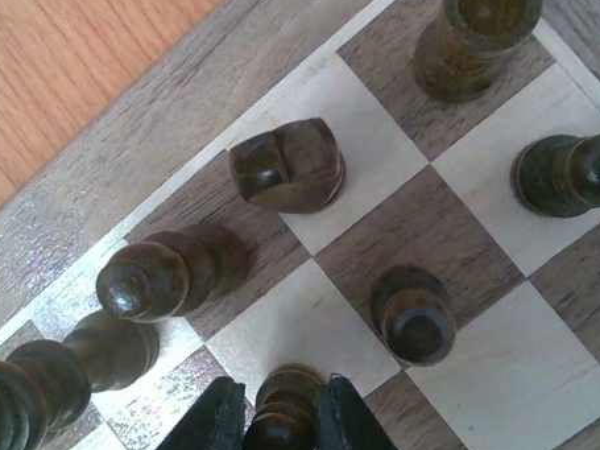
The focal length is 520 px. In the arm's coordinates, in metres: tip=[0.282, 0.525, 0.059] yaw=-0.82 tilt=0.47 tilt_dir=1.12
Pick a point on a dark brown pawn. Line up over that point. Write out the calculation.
Dark brown pawn: at (280, 442)
Going straight down, the gripper lands at: (284, 406)
Error right in the image: about 0.001 m
Error up in the image: about 0.000 m
Image right, in the arm's axes = (cos(yaw), sin(yaw)) = (cos(-0.82), sin(-0.82)) = (0.682, -0.731)
Image up, in the arm's axes = (-sin(yaw), cos(yaw)) = (0.731, 0.682)
Move = error right * image right + error up * image up = 0.001 * (0.682, -0.731) + 0.000 * (0.731, 0.682) = (0.001, -0.001) m
Target = tip + move = (0.282, 0.525) + (0.001, -0.001) = (0.283, 0.524) m
Distance to move = sqrt(0.001^2 + (-0.001)^2) = 0.001 m
Already lined up (within 0.02 m)? 0.001 < 0.02, so yes
